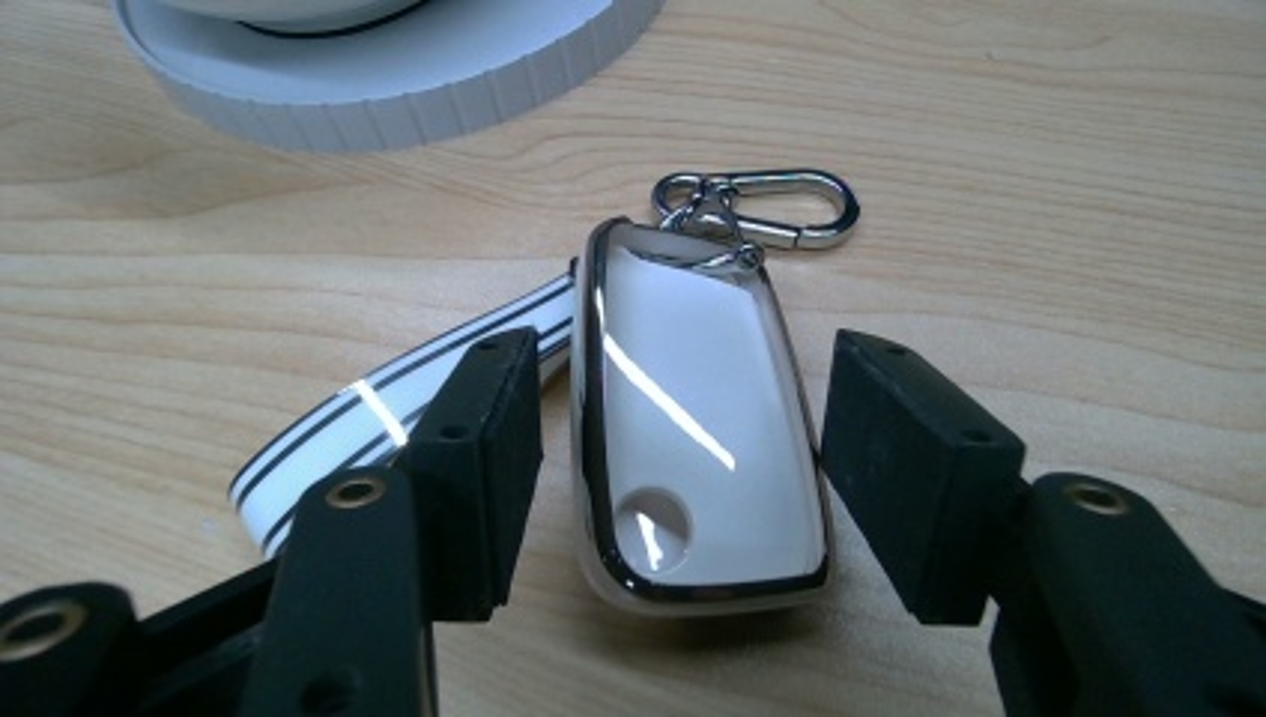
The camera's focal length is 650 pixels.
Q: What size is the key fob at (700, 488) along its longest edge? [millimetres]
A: 66 mm
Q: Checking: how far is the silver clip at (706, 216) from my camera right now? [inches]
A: 5.6 in
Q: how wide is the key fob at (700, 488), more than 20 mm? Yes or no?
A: yes
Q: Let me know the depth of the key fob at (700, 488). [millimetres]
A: 100 mm
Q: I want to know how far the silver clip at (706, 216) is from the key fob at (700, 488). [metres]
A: 0.067 m
